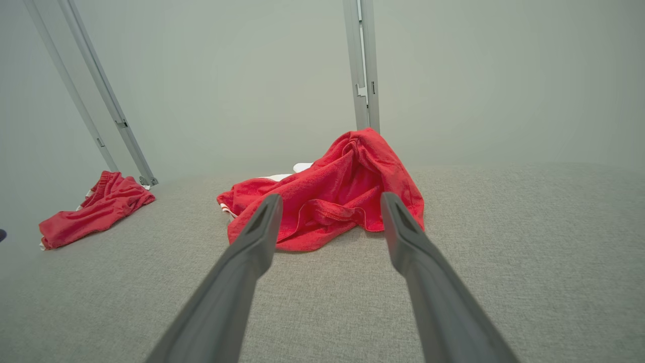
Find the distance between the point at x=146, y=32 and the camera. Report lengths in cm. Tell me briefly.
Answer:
About 82.4 cm.
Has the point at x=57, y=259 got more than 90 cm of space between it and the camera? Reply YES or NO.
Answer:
NO.
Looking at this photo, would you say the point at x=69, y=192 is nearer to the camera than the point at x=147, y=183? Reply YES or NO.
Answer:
YES.
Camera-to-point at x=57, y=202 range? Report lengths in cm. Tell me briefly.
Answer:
80.9 cm or so.
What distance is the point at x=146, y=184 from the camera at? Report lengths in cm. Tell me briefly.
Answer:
Somewhere near 113.0 cm.
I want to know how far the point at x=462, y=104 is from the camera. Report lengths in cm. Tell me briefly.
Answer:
Around 68.5 cm.
